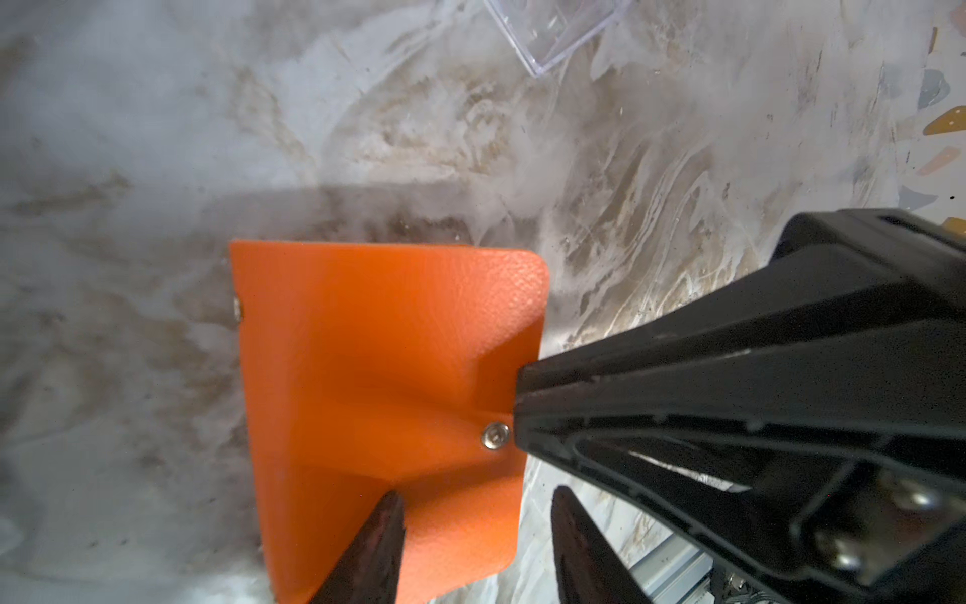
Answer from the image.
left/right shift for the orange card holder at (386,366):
21 mm to the left
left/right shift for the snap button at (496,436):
7 mm to the right
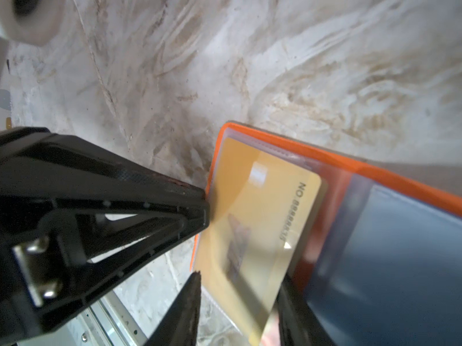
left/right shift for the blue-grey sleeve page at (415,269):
61 mm to the right
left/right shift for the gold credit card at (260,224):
11 mm to the right
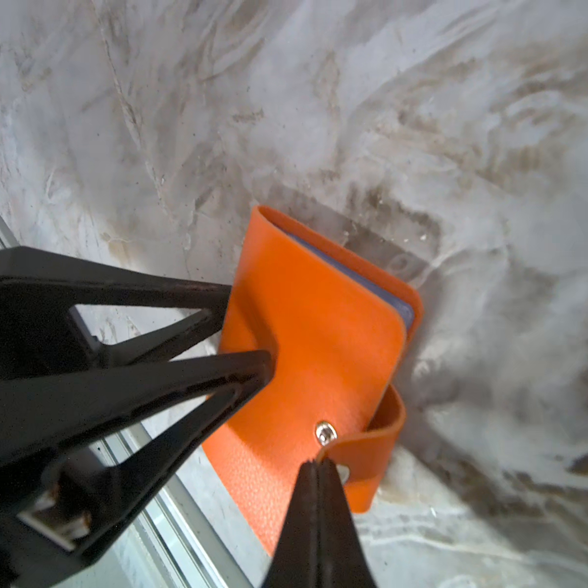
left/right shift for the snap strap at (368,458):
16 mm to the right
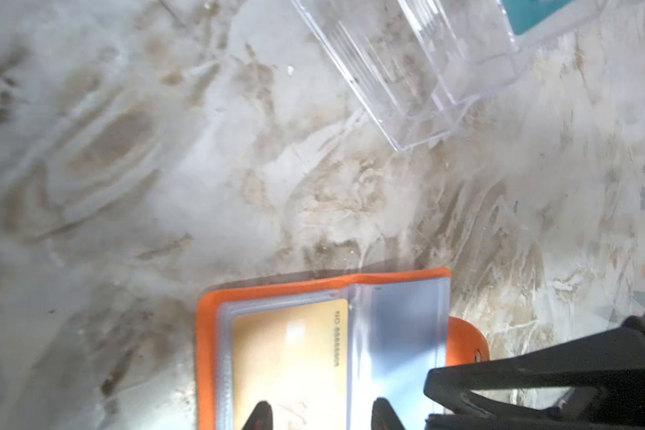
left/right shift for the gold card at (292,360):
11 mm to the left
